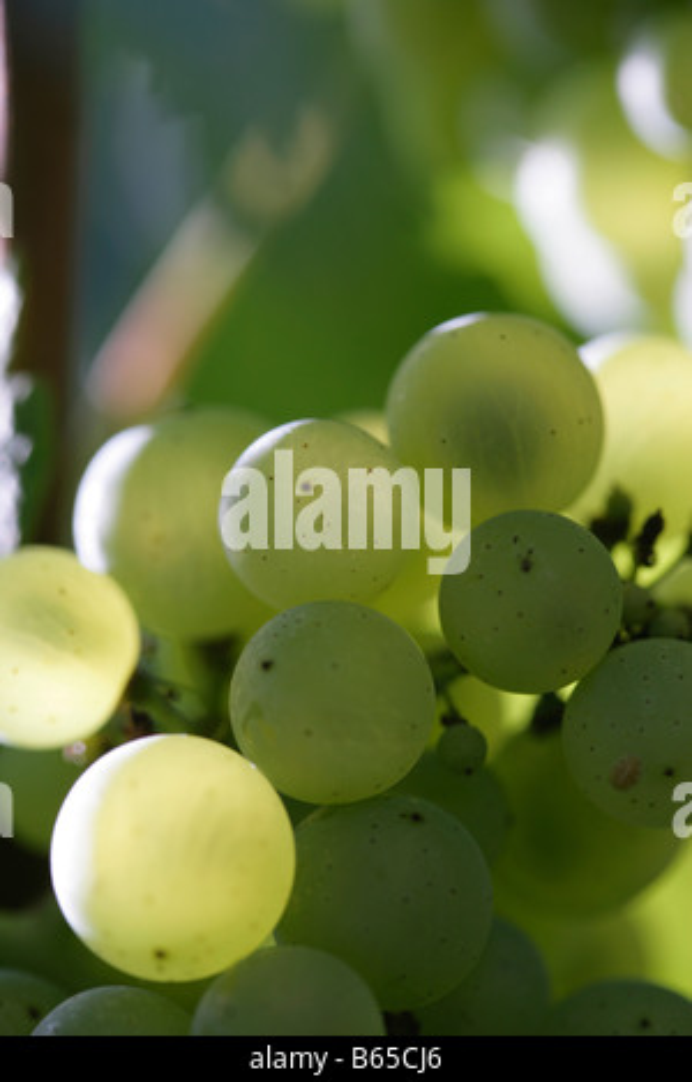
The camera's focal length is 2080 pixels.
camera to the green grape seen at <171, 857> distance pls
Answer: Approx. 0.119 metres.
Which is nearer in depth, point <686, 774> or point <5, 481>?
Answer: Point <686, 774>.
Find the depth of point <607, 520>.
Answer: Approx. 0.143 metres.
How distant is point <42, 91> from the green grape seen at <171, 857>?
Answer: Approx. 0.071 metres.
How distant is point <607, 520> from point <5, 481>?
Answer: Approx. 0.045 metres.
